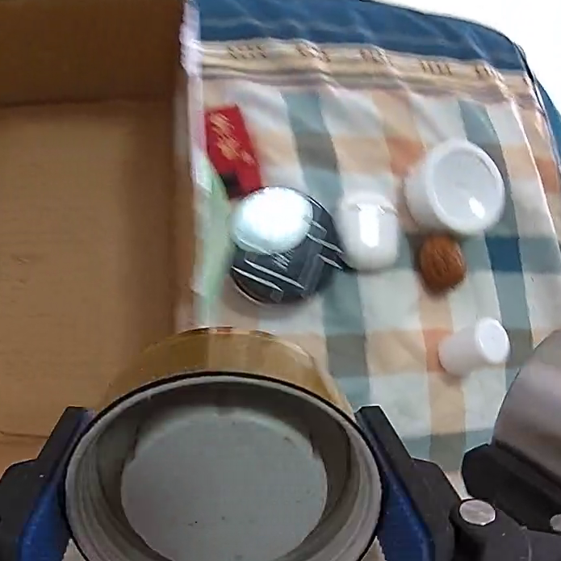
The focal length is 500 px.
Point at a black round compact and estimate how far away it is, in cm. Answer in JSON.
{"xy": [282, 261], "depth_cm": 30.7}
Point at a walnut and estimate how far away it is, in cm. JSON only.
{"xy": [441, 261], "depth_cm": 32.0}
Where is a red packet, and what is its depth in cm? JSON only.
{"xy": [232, 148], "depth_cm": 33.6}
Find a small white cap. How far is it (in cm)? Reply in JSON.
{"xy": [474, 345], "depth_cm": 29.0}
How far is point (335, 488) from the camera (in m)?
0.099
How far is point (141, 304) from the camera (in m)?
0.307
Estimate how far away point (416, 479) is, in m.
0.088
